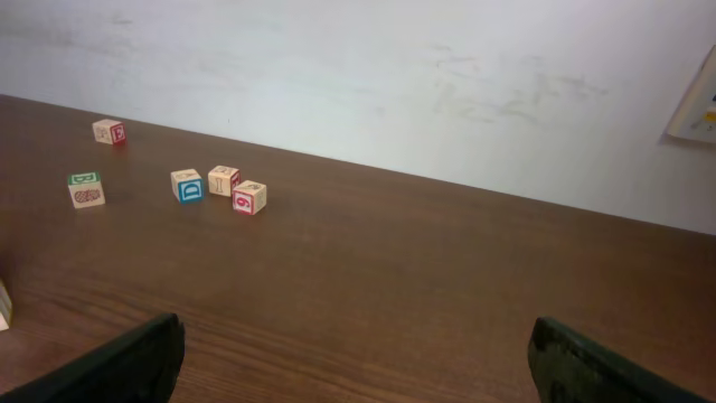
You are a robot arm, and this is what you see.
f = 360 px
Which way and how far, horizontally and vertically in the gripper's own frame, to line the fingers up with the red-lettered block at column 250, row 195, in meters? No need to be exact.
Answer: 0.13 m left and 0.11 m down
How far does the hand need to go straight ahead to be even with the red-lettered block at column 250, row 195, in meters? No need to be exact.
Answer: 0.34 m
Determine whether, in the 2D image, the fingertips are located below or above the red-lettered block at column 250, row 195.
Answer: below
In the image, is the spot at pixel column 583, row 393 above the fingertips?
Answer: no
